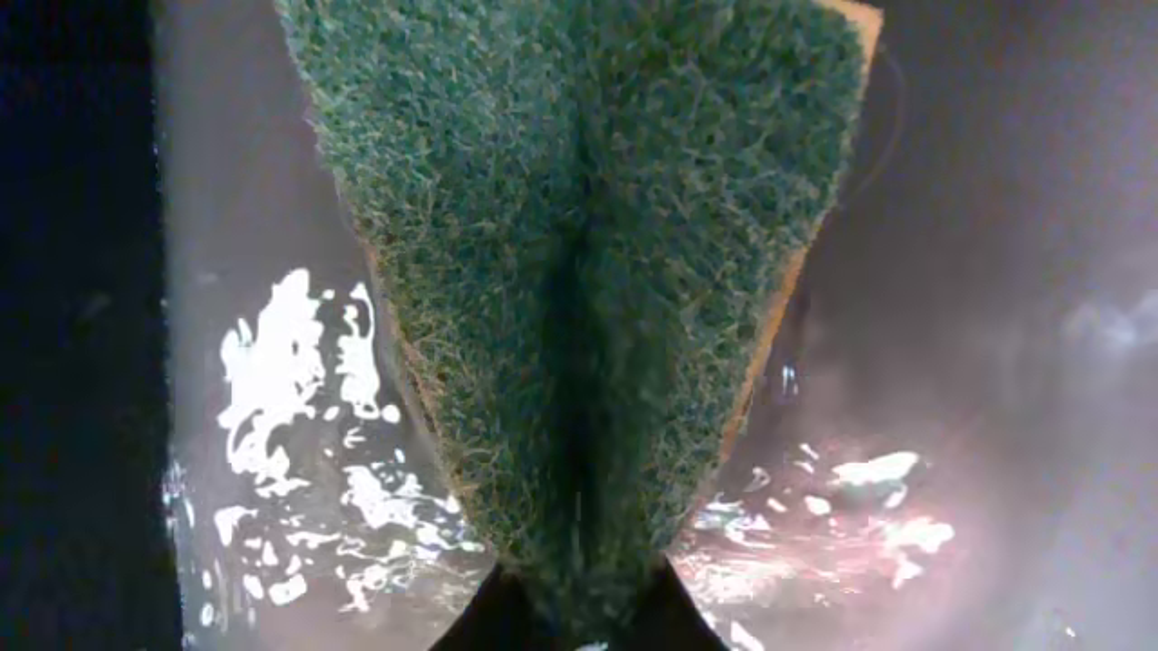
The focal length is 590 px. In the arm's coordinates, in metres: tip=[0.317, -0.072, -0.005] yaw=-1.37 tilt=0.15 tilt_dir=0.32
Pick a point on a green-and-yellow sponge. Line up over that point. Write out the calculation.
Green-and-yellow sponge: at (585, 147)
Going straight down, the gripper lands at: (578, 522)
Gap right in the image ≈ 0.001 m
Gap up in the image ≈ 0.061 m
Image right, in the arm's axes = (cos(yaw), sin(yaw)) = (cos(-1.37), sin(-1.37)) = (0.199, -0.980)
Image up, in the arm's axes = (-sin(yaw), cos(yaw)) = (0.980, 0.199)
Move = gap right · image right + gap up · image up = 0.001 · (0.199, -0.980) + 0.061 · (0.980, 0.199) = (0.060, 0.011) m
Goal = tip + move = (0.317, -0.072) + (0.060, 0.011) = (0.377, -0.061) m
Distance to move = √(0.060² + 0.011²) = 0.061 m
Lined up before moving (within 0.02 m)? 0.061 ≥ 0.02, so no
